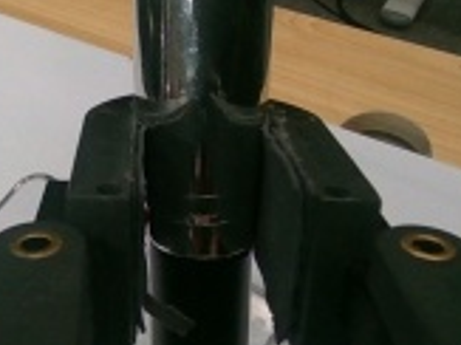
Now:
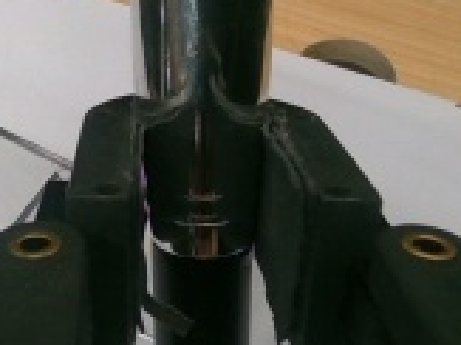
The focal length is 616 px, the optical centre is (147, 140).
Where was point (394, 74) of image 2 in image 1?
[430, 148]
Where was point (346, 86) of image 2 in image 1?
[385, 158]
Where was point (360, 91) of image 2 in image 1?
[398, 164]
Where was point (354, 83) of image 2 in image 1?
[393, 156]
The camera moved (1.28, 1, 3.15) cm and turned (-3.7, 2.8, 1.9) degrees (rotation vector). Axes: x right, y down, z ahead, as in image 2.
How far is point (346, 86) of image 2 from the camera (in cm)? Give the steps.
Match in image 1: (385, 158)
Lens distortion: small
Corrected for the turn = (385, 158) rotated by (3.7, -2.8, -1.9) degrees = (351, 111)
Disparity in y = 111 - 86 = 25 px
Pixels from centre = 111 - 140 = -29 px
Depth = (focal length · move down - pixels from centre · move ahead) / disparity = (616 · 1 - (-29) · 3.15) / 25 = (616 - (-91.35)) / 25 = 707.35 / 25 = 28.3 cm
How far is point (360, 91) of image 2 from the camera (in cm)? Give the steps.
Match in image 1: (398, 164)
Lens distortion: small
Corrected for the turn = (398, 164) rotated by (3.7, -2.8, -1.9) degrees = (364, 116)
Disparity in y = 116 - 91 = 25 px
Pixels from centre = 116 - 140 = -24 px
Depth = (focal length · move down - pixels from centre · move ahead) / disparity = (616 · 1 - (-24) · 3.15) / 25 = (616 - (-75.6)) / 25 = 691.6 / 25 = 27.7 cm
